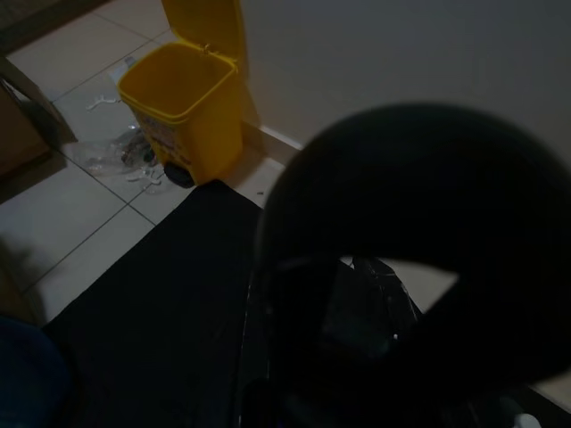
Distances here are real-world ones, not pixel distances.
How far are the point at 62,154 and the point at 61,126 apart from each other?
0.141 metres

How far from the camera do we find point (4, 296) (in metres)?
0.740

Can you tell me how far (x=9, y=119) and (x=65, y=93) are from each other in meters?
0.416

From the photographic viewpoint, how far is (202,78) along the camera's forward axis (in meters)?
0.959

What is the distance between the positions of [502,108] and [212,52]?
2.159 ft

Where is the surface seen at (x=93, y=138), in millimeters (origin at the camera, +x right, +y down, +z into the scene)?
(-642, -245, 1180)

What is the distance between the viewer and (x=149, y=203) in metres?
1.014

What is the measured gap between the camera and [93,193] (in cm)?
104.9

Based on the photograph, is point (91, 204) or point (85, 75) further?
point (85, 75)

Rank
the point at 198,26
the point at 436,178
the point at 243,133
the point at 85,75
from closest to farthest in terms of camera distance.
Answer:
the point at 436,178
the point at 198,26
the point at 243,133
the point at 85,75

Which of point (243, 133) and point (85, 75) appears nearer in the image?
point (243, 133)

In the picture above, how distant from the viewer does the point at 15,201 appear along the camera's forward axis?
1.044 meters

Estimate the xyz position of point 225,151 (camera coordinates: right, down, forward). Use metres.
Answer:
(-0.175, -0.170, 0.990)

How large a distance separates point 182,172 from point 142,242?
0.217m

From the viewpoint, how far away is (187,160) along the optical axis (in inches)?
36.31

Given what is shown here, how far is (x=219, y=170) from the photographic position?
39.77 inches

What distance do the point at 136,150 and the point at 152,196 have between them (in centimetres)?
17.0

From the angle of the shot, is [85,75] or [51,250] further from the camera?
[85,75]

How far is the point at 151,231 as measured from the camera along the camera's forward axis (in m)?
0.962

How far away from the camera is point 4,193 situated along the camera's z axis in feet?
3.494

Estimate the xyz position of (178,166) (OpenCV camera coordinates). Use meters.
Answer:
(-0.305, -0.131, 1.003)

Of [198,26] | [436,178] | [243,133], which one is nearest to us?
[436,178]

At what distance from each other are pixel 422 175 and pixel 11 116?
3.904 feet
